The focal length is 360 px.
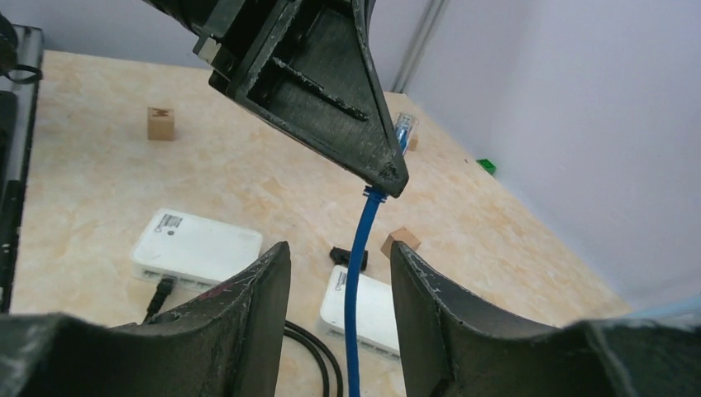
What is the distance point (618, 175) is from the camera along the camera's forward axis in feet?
1.85

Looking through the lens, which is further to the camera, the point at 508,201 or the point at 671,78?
the point at 508,201

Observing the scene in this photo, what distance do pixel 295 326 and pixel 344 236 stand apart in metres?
0.14

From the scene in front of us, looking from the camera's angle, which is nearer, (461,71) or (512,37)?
(512,37)

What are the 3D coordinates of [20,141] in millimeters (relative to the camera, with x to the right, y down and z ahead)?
(-346, -62, 370)

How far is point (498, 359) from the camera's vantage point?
0.05 meters

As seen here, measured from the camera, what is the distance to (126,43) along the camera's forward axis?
60.0 cm

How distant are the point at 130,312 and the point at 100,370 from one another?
295mm

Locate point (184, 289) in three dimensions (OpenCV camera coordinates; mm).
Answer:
(-146, 77, 313)

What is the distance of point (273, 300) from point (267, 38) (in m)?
0.11

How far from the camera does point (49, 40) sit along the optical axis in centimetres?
55.2

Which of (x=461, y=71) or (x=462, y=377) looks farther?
(x=461, y=71)

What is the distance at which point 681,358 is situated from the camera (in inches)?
1.26

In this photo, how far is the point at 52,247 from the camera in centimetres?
30.1

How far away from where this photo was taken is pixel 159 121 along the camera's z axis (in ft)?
1.43

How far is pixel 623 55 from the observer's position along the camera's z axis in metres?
0.55

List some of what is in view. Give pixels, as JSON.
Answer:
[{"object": "small wood block", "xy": [400, 241]}]

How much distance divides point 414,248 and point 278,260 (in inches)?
12.75
